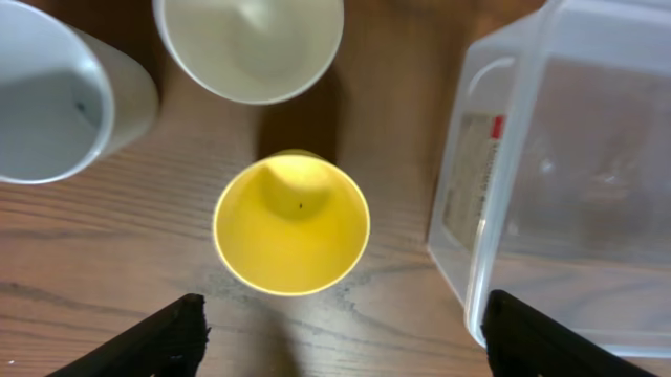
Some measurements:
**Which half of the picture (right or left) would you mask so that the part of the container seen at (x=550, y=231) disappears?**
Right

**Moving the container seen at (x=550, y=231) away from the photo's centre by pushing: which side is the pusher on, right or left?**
Left

